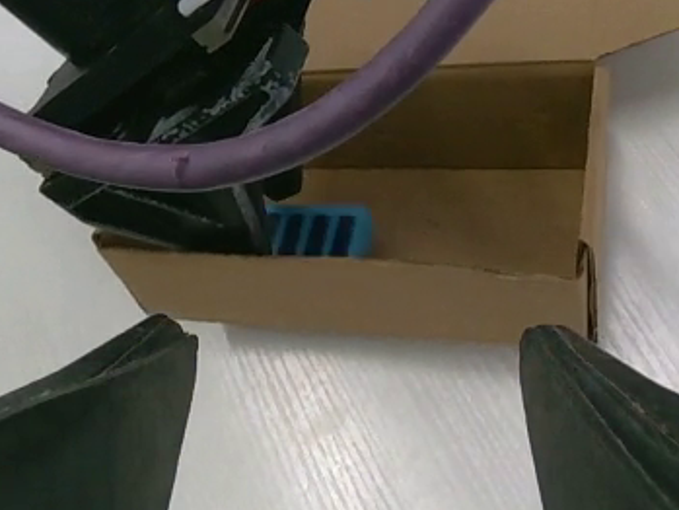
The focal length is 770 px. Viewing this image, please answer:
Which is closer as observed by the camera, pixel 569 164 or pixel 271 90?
pixel 271 90

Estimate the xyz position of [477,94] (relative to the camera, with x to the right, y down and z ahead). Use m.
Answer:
(0.055, -0.064, 0.300)

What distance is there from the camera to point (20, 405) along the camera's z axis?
96 mm

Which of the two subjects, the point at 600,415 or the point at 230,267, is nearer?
the point at 600,415

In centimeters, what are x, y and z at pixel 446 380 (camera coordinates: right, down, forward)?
(4.4, 5.1, 31.4)

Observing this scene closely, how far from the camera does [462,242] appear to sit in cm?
32.6

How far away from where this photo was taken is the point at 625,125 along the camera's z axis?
0.32m

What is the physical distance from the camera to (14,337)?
394 millimetres

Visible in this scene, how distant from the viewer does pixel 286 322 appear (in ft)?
0.98

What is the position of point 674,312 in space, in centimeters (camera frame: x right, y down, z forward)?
(13.0, 2.2, 29.1)

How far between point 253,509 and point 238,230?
13.0 cm

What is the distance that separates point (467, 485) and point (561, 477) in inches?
7.50

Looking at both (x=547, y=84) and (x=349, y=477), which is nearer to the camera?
(x=547, y=84)

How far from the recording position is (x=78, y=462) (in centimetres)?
9.4

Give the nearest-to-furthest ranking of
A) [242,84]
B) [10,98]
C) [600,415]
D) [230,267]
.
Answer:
[600,415] → [242,84] → [230,267] → [10,98]

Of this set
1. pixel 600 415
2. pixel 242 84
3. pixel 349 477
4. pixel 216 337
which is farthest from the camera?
pixel 216 337

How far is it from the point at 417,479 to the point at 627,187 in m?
0.15

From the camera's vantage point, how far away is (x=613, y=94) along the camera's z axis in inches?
12.72

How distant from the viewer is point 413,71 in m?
0.12

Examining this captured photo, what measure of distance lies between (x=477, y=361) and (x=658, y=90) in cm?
13.8

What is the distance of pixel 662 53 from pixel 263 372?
0.22 metres

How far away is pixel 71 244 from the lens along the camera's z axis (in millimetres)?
399

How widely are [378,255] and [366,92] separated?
21.2 cm
